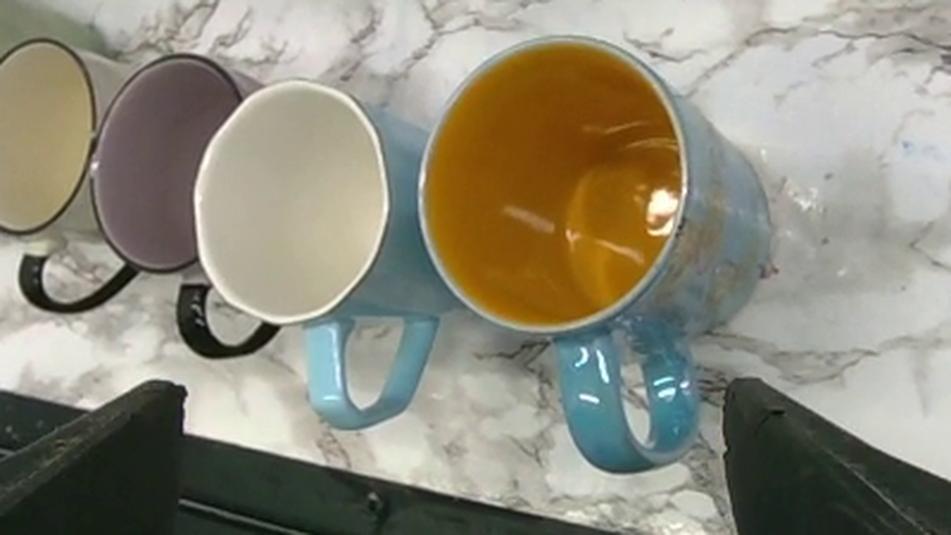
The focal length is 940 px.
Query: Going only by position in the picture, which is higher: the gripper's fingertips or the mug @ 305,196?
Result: The mug @ 305,196.
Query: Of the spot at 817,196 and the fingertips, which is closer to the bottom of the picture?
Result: The fingertips.
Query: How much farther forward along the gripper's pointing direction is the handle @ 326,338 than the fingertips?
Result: Roughly 10.7 cm.
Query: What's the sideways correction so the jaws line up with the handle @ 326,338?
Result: Left: 4.8 cm.
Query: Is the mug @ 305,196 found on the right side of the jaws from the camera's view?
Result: No.
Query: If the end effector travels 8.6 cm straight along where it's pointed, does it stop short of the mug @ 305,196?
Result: Yes.
